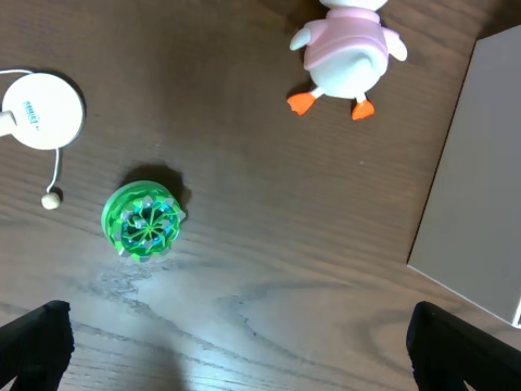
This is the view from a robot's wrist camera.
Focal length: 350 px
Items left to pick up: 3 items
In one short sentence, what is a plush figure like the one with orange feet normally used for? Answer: It is normally used as a toy or a decoration.
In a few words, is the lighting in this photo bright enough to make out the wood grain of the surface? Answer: Yes, bright enough
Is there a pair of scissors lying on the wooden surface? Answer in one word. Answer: No
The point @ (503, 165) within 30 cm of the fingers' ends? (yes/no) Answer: yes
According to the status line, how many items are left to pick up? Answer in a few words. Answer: 3 items
